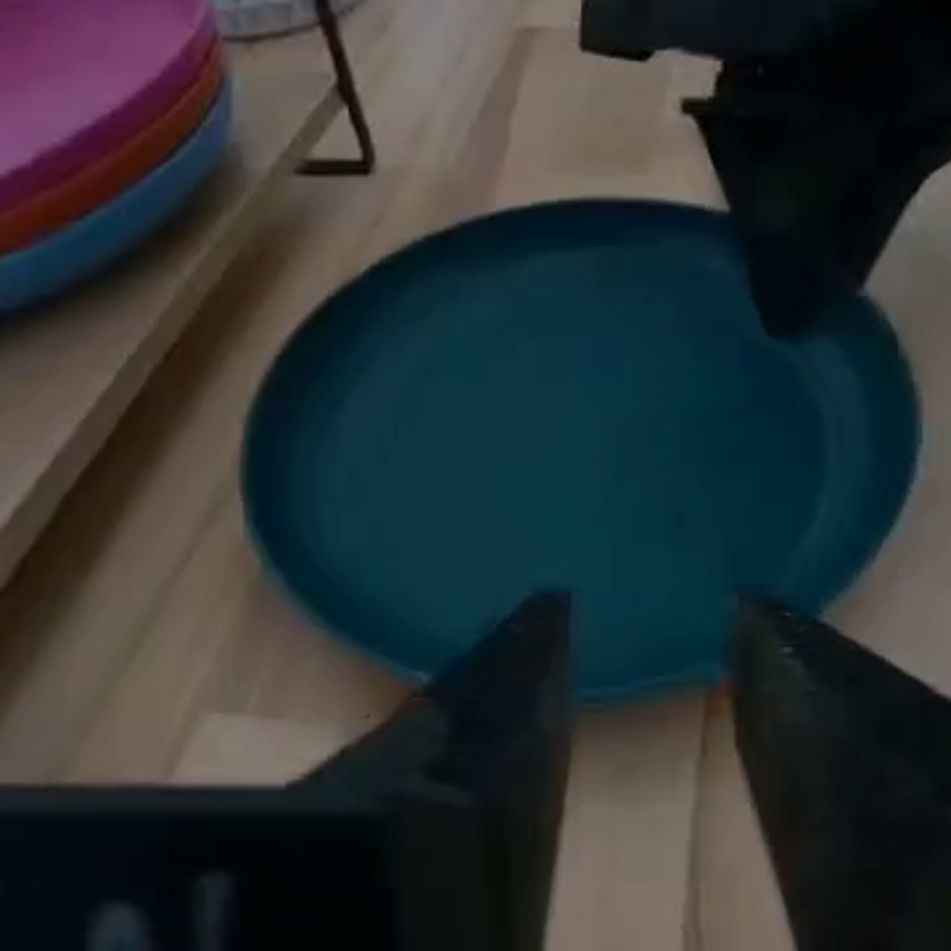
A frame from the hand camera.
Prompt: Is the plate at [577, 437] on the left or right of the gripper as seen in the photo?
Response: Hmm, left.

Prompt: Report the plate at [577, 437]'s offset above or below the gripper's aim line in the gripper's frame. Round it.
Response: It's 1in down.

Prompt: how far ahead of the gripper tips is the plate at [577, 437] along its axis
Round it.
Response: Roughly 7in.

